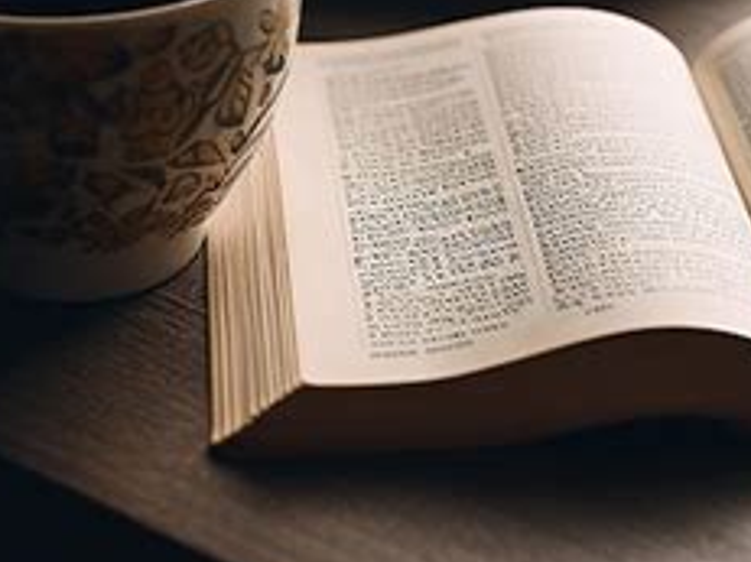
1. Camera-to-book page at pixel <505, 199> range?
Maybe 56.4 cm.
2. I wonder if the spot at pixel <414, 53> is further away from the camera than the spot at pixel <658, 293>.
yes
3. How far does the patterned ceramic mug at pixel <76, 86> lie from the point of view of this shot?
Approximately 52.0 cm.
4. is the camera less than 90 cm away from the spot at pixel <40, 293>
yes
